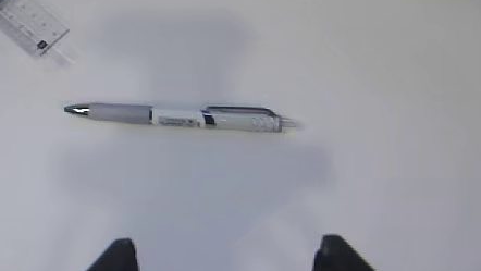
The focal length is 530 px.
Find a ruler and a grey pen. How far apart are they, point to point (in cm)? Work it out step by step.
Ruler: pixel (24, 20), depth ~ 35.4 cm
Grey pen: pixel (227, 118), depth ~ 34.1 cm
Difference in the image plane ~ 14.9 cm
Depth difference = 35.4 - 34.1 = 1.3 cm
Distance = sqrt(difference in the image plane**2 + depth difference**2) = sqrt(14.9**2 + 1.3**2) = 15.0 cm
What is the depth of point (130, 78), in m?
0.35
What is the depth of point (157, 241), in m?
0.33
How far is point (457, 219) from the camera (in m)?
0.34
